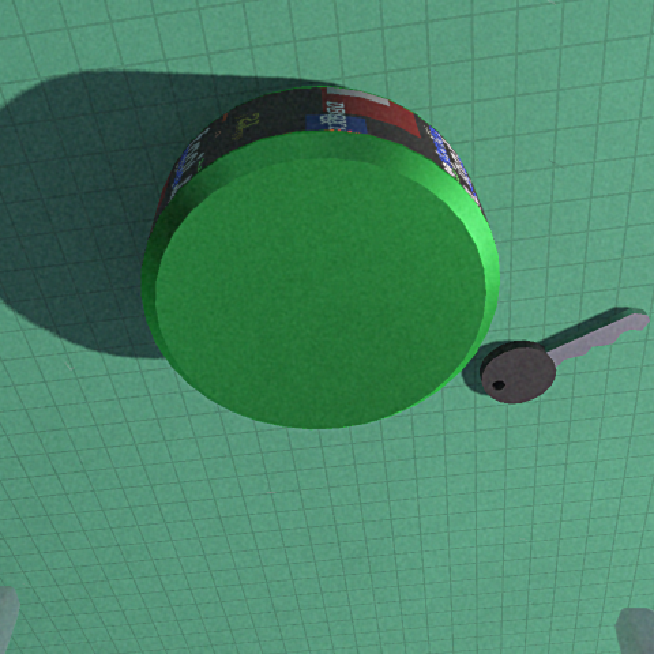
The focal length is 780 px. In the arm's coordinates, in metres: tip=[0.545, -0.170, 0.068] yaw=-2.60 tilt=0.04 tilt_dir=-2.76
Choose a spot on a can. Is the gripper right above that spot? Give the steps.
Can: pixel (319, 260)
Going straight down, the gripper lands at: (307, 282)
Error right in the image ≈ 0.003 m
Error up in the image ≈ 0.005 m
Image right, in the arm's axes = (cos(yaw), sin(yaw)) = (cos(-2.60), sin(-2.60)) = (-0.857, -0.516)
Image up, in the arm's axes = (-sin(yaw), cos(yaw)) = (0.516, -0.857)
Move = error right × image right + error up × image up = 0.003 × (-0.857, -0.516) + 0.005 × (0.516, -0.857) = (0.000, -0.006) m
Target = tip + move = (0.545, -0.170) + (0.000, -0.006) = (0.545, -0.176) m
Length of the move = √(0.000² + (-0.006)²) = 0.006 m
Lined up (within 0.02 m)? 0.006 < 0.02, so yes
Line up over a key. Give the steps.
Key: pixel (540, 363)
Going straight down, the gripper lands at: (307, 282)
Error right in the image ≈ 0.070 m
Error up in the image ≈ -0.050 m
Image right, in the arm's axes = (cos(yaw), sin(yaw)) = (cos(-2.60), sin(-2.60)) = (-0.857, -0.516)
Image up, in the arm's axes = (-sin(yaw), cos(yaw)) = (0.516, -0.857)
Move = error right × image right + error up × image up = 0.070 × (-0.857, -0.516) + (-0.050) × (0.516, -0.857) = (-0.086, 0.007) m
Target = tip + move = (0.545, -0.170) + (-0.086, 0.007) = (0.459, -0.163) m
Length of the move = √((-0.086)² + 0.007²) = 0.086 m
Lined up before moving (within 0.02 m)? 0.086 ≥ 0.02, so no
